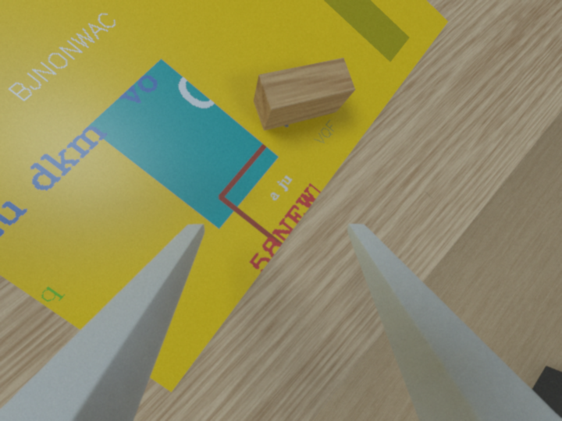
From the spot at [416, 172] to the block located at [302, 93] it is 11.4 cm.
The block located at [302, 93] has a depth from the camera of 15.5 cm.
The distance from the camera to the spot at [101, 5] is 16.6 cm.
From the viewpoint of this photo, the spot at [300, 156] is 18.3 cm away.
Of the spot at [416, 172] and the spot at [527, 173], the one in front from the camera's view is the spot at [416, 172].
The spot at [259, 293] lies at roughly 16.8 cm from the camera.
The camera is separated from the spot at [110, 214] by 15.4 cm.
